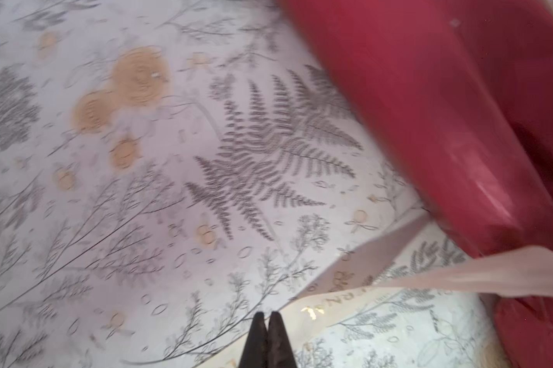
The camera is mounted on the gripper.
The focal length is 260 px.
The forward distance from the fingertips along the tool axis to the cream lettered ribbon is 0.03 meters.
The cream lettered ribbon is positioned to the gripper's right.
